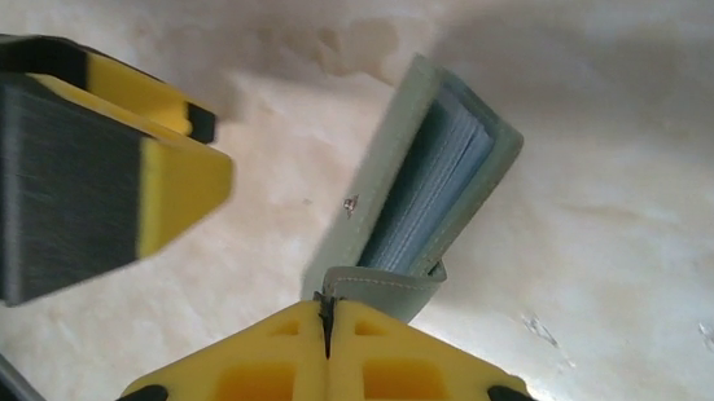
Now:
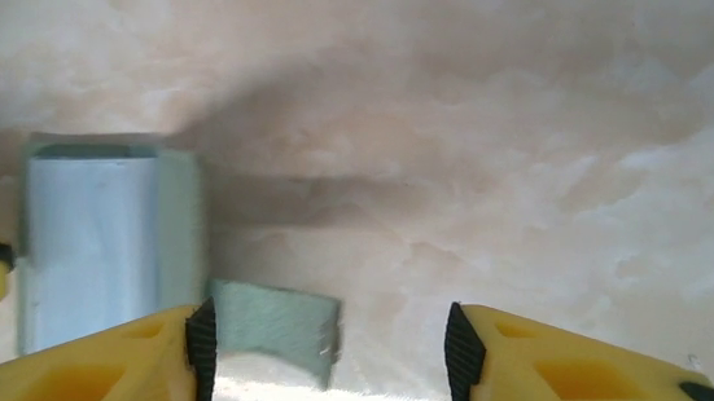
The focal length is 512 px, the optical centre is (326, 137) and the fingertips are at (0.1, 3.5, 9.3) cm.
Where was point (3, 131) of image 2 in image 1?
[372, 20]
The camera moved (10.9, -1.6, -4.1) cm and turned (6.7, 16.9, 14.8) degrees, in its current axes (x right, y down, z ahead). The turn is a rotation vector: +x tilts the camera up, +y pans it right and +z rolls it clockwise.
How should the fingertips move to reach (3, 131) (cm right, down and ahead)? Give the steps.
Same point in image 1: (372, 20)
Lens distortion: small
Corrected for the turn = (372, 20) rotated by (-6.7, -16.9, -14.8) degrees = (197, 91)
Disparity in x = 197 − 3 = 194 px
Pixels from centre = 197 − 326 = -129 px
Depth = (focal length × move right − pixels from centre × move ahead) ÷ disparity = (512 × 10.9 − (-129) × (-4.1)) ÷ 194 = (5580.8 − 528.9) ÷ 194 = 5051.9 ÷ 194 = 26.0 cm
Right of the camera ≈ -16.6 cm
Down from the camera ≈ -0.3 cm
Offset = (right, down, depth) − fingertips = (-16.6, -0.3, 26.0) − (0.1, 3.5, 9.3) = (-16.7, -3.8, 16.7) cm
Would the fingertips close on that exact spot? no
